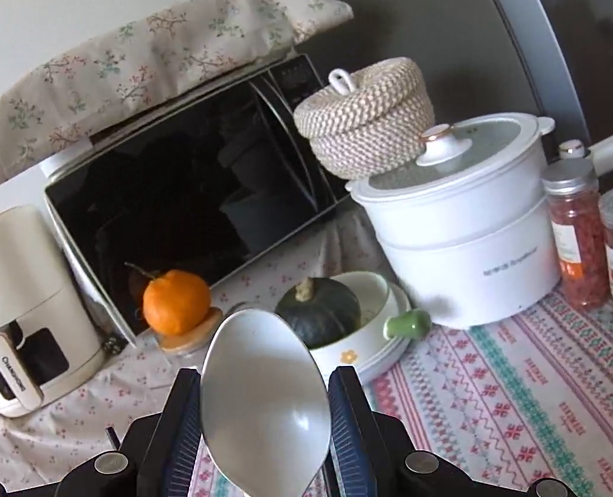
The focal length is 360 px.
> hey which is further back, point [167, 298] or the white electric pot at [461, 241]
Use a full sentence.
Comparing the white electric pot at [461, 241] and point [167, 298], the more distant object is point [167, 298].
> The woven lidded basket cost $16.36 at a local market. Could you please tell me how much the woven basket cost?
$16.36
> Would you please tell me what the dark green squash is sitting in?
A white bowl
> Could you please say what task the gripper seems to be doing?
Holding a white spoon
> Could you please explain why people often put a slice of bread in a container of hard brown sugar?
The sugar absorbs moisture from the bread, which makes it soft again.
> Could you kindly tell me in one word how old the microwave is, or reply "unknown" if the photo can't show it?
Unknown
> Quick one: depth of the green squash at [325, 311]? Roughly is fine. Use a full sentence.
Looking through the camera, the green squash at [325, 311] is about 18 inches away.
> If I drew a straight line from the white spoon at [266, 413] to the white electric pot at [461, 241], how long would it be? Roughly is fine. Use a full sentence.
distance from the white spoon at [266, 413] to the white electric pot at [461, 241] is roughly 13 inches
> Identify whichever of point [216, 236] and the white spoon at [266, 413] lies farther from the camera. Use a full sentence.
From the camera's viewpoint, the farther of point [216, 236] and the white spoon at [266, 413] is point [216, 236].
